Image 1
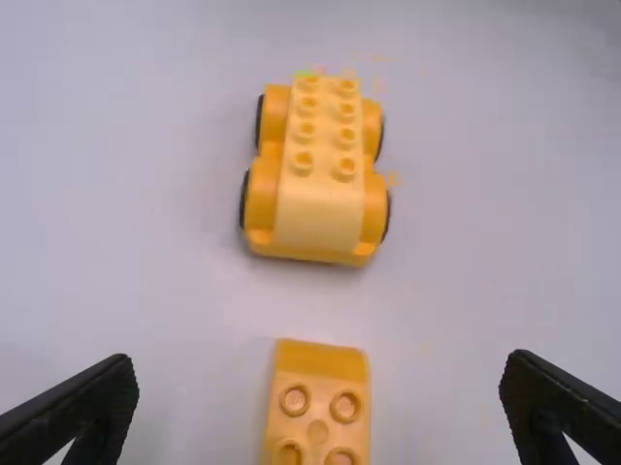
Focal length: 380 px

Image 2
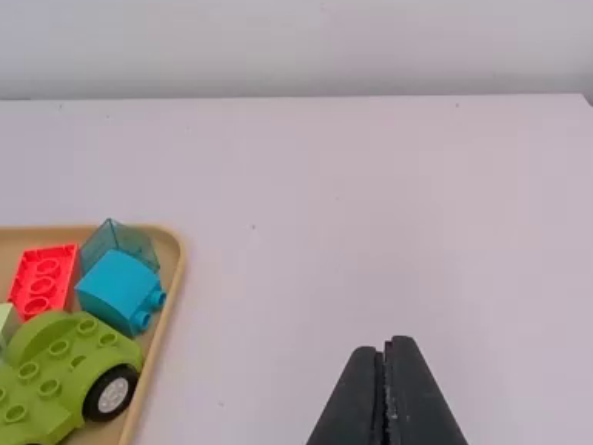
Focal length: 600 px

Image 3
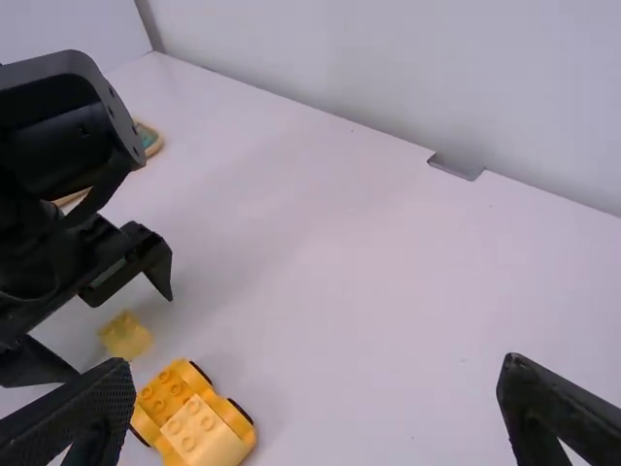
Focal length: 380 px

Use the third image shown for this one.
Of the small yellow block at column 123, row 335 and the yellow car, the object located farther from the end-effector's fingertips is the small yellow block.
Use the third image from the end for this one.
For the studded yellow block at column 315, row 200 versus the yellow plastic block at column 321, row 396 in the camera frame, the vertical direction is up.
